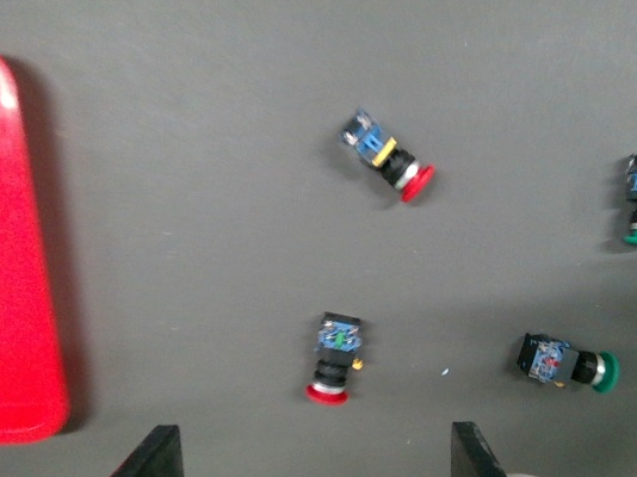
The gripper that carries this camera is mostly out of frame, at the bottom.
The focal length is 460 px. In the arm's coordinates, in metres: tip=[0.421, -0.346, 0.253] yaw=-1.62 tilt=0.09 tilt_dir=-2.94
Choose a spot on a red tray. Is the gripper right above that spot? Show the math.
Red tray: pixel (13, 382)
Spot straight below the gripper: (329, 299)
Gap right in the image ~ -0.291 m
Gap up in the image ~ -0.069 m
Image right, in the arm's axes = (cos(yaw), sin(yaw)) = (cos(-1.62), sin(-1.62)) = (-0.049, -0.999)
Image up, in the arm's axes = (-sin(yaw), cos(yaw)) = (0.999, -0.049)
Move = gap right * image right + gap up * image up = -0.291 * (-0.049, -0.999) + (-0.069) * (0.999, -0.049) = (-0.055, 0.294) m
Target = tip + move = (0.421, -0.346) + (-0.055, 0.294) = (0.366, -0.052) m
Distance to move = sqrt((-0.055)**2 + 0.294**2) = 0.299 m
Lined up (within 0.02 m)? 0.299 >= 0.02, so no
